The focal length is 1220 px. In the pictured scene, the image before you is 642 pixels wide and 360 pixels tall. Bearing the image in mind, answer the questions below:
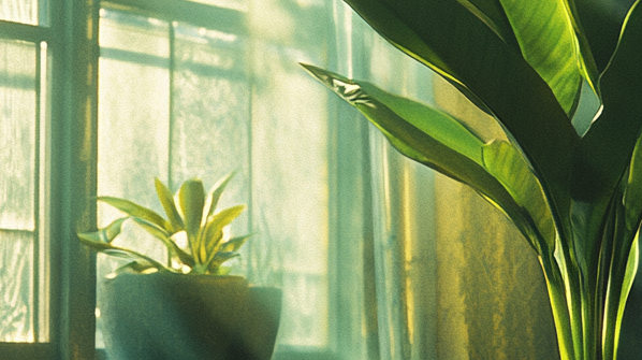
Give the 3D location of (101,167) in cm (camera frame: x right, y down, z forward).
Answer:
(-32, -2, 183)

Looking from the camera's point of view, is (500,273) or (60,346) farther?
(500,273)

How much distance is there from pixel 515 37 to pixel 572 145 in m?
0.14

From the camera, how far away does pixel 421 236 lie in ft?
6.70

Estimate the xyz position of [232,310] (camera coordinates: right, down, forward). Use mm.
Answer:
(-126, 185, 1770)

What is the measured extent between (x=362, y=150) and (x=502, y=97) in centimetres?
77

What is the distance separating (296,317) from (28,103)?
0.57 metres

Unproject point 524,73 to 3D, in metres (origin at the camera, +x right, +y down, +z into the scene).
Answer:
(0.22, -0.11, 1.31)

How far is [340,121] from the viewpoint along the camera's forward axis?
2.09 meters

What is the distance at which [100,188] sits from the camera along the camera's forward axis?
1820 millimetres

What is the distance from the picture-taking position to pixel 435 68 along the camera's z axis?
1.36 meters

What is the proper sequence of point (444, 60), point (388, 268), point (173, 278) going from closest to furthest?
point (444, 60), point (173, 278), point (388, 268)

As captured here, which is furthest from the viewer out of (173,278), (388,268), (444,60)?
(388,268)

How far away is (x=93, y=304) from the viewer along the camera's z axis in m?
1.78

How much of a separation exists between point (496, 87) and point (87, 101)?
72 cm

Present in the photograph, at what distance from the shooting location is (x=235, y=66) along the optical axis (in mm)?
2016

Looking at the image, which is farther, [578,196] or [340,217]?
[340,217]

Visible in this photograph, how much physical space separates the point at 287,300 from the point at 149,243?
0.26m

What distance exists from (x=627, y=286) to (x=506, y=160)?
219 mm

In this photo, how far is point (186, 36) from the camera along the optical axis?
1969mm

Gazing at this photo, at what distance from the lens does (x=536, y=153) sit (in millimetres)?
1335

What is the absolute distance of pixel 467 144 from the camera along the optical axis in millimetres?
1480

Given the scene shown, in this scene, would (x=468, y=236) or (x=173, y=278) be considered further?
(x=468, y=236)
